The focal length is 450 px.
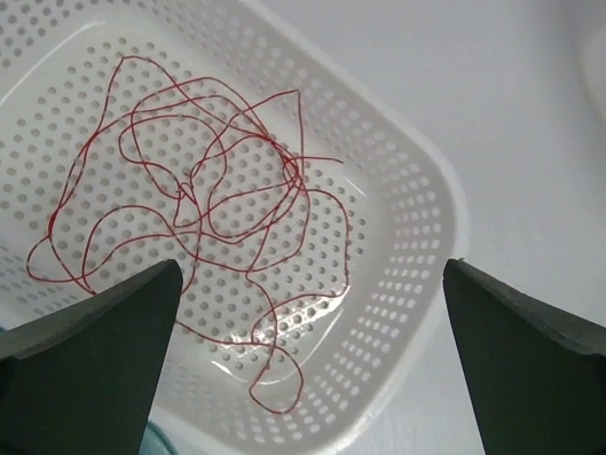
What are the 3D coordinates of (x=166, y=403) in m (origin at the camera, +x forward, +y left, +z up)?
(0.259, 0.078, -0.100)

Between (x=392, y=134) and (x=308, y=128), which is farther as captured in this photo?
(x=308, y=128)

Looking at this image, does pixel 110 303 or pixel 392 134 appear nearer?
pixel 110 303

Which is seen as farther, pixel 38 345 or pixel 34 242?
pixel 34 242

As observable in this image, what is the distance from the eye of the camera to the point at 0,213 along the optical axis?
12.48 inches

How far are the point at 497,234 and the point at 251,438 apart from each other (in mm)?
278

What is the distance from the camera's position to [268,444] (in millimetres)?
274

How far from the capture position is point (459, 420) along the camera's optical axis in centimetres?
37.8

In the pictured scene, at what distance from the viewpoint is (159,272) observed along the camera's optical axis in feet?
0.44

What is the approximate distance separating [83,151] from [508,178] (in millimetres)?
367

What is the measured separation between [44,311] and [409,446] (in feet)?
0.95

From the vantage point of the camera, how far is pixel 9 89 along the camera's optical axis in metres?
0.33

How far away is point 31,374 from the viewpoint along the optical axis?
2.93 inches

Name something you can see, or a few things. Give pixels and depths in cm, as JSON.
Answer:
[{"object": "white perforated basket", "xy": [429, 201], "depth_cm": 32.6}]

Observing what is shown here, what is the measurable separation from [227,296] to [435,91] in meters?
0.26

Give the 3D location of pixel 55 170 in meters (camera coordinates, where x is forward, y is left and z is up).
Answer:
(0.329, 0.180, 0.042)

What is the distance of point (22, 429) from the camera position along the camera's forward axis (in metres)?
0.07

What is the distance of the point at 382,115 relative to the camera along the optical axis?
11.87 inches
